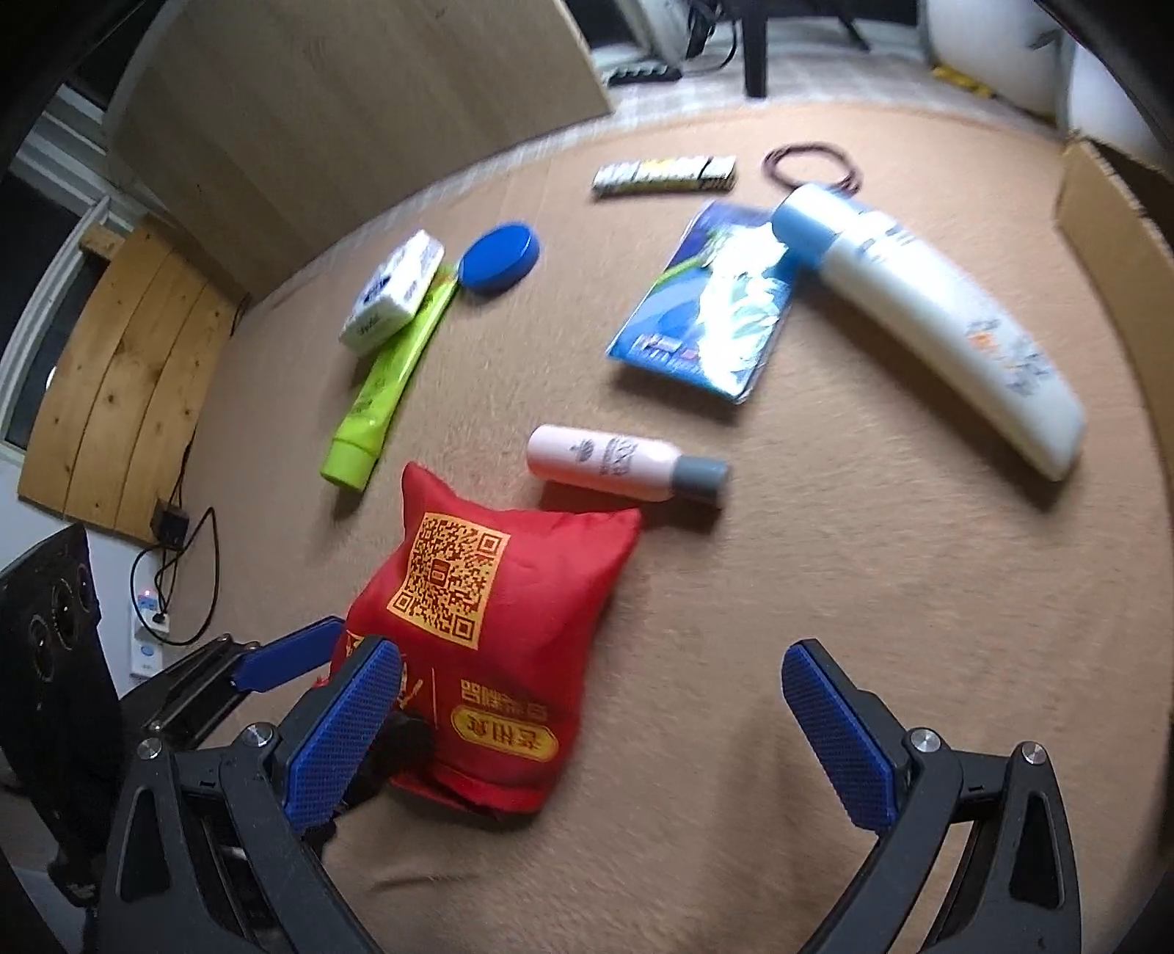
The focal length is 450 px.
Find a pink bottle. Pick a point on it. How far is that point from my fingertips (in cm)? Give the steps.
Where the fingertips would meet: pixel (593, 635), depth ≈ 12.9 cm
Pink bottle: pixel (624, 463), depth ≈ 14.8 cm
Forward = object depth - fingertip depth = 14.8 - 12.9 = 1.9 cm
Right of the fingertips ≈ 1.0 cm
Down from the fingertips ≈ -5.2 cm
Distance = √(forward² + right² + down²) = √(1.9² + 1.0² + (-5.2)²) = 5.6 cm
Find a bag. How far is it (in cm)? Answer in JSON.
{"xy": [485, 624], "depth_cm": 12.4}
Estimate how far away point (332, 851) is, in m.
0.179
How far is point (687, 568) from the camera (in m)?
0.149
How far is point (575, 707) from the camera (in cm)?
13.1
